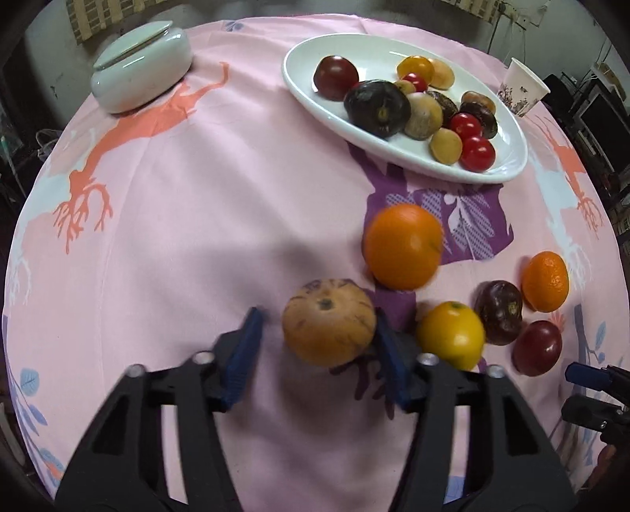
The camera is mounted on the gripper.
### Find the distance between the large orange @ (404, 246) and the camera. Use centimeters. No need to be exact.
Its depth is about 10 centimeters.

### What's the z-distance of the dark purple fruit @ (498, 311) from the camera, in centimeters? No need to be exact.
Approximately 11 centimeters.

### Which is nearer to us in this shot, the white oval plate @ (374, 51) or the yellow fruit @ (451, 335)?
Should be the yellow fruit.

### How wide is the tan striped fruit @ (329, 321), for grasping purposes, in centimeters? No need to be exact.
Around 4 centimeters across.

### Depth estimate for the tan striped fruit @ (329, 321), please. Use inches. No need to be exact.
Somewhere near 4 inches.

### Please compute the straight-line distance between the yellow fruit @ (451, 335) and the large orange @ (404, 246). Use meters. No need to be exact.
About 0.05 meters.

